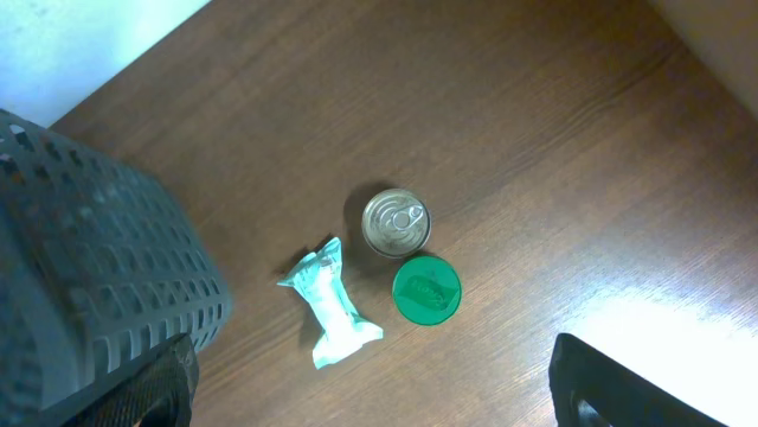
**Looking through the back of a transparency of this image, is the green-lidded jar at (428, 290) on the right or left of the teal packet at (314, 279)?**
left

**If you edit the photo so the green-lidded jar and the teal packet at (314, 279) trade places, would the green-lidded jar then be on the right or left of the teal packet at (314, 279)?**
left

